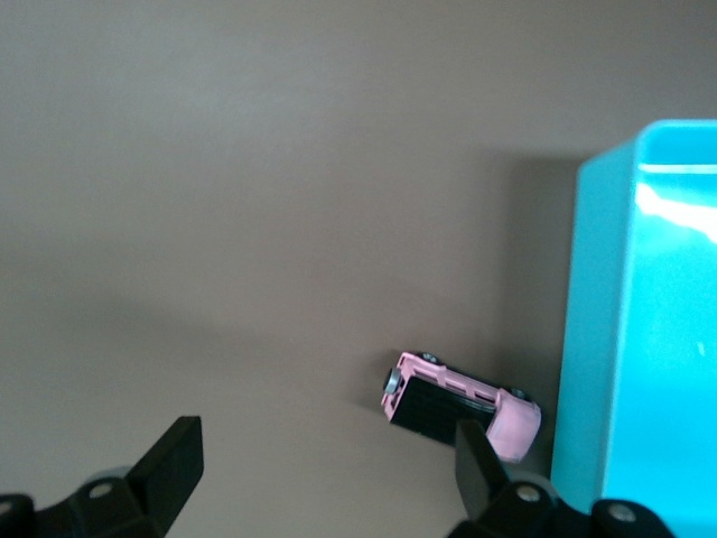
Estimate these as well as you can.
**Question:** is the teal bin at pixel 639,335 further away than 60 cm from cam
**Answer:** no

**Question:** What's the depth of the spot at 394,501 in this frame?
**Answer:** 38.2 cm or so.

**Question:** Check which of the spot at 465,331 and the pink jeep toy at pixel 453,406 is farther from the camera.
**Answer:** the spot at 465,331

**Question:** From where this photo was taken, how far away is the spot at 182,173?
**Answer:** It's about 36.1 cm away.

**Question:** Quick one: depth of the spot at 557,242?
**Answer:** Around 35.0 cm.

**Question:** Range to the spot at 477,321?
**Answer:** 36.0 cm from the camera.

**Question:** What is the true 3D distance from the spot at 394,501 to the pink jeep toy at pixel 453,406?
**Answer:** Straight line: 13.2 cm.

